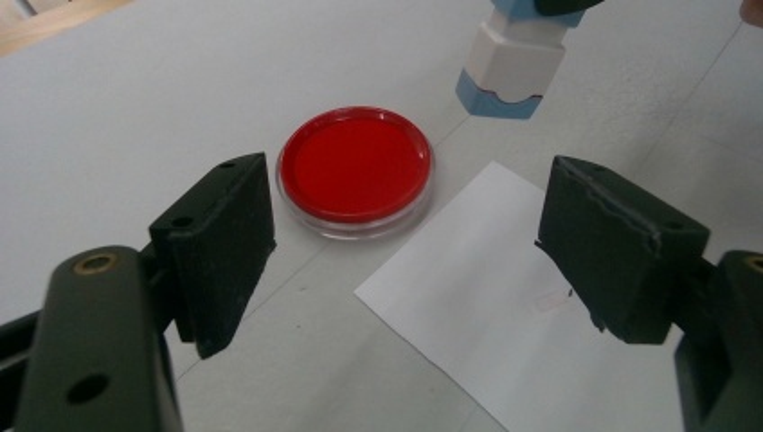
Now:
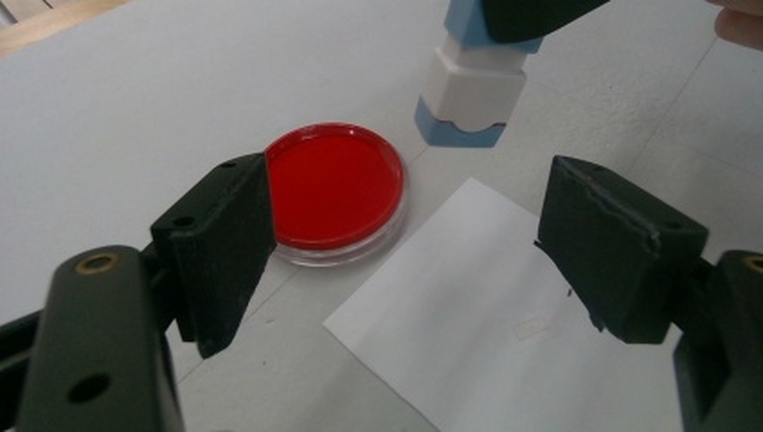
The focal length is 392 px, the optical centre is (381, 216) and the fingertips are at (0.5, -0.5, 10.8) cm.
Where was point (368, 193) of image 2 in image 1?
[396, 172]
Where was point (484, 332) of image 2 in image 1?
[506, 304]
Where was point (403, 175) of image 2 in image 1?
[430, 157]
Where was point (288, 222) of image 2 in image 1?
[321, 197]
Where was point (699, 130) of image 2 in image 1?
[715, 121]
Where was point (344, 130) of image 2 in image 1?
[372, 113]
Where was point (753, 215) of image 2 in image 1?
out of view
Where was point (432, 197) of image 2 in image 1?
[457, 178]
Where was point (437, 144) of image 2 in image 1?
[478, 113]
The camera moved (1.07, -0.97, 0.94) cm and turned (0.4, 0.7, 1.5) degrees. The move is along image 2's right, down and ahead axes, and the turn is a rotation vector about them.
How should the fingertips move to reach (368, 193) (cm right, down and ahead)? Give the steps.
Match in image 1: (396, 172)
Lens distortion: small
Without the rotation = (396, 172) rotated by (-0.4, -0.7, -1.5) degrees = (390, 174)
Shift in x = 390 - 368 = 22 px
Pixels from centre = 390 - 381 = 9 px
Depth = (focal length × move right - pixels from centre × move ahead) / shift = (392 × 1.07 - 9 × 0.94) / 22 = (419.44 - 8.46) / 22 = 410.98 / 22 = 18.7 cm
Right of the camera = (x - centre x) × depth / focal length = (368 - 381) × 18.7 / 392 = -0.6 cm
Down from the camera = (y - centre y) × depth / focal length = (193 - 216) × 18.7 / 392 = -1.1 cm
From the fingertips = (right, down, depth) - fingertips = (-0.6, -1.1, 18.7) - (0.5, -0.5, 10.8) = (-1.1, -0.6, 7.9) cm
Would the fingertips close on that exact spot? no
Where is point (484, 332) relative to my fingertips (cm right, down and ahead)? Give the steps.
Match in image 1: (506, 304)
Lens distortion: small
Without the rotation = (506, 304) rotated by (-0.4, -0.7, -1.5) degrees = (503, 303)
Shift in y = 303 - 332 = -29 px
Pixels from centre = 303 - 216 = 87 px
Depth = (focal length × move down - pixels from centre × move ahead) / shift = (392 × (-0.97) - 87 × 0.94) / (-29) = (-380.24 - 81.78) / (-29) = -462.02 / (-29) = 15.9 cm
Right of the camera = (x - centre x) × depth / focal length = (484 - 381) × 15.9 / 392 = 4.2 cm
Down from the camera = (y - centre y) × depth / focal length = (332 - 216) × 15.9 / 392 = 4.7 cm
From the fingertips = (right, down, depth) - fingertips = (4.2, 4.7, 15.9) - (0.5, -0.5, 10.8) = (3.7, 5.2, 5.1) cm
Would the fingertips close on that exact spot? no
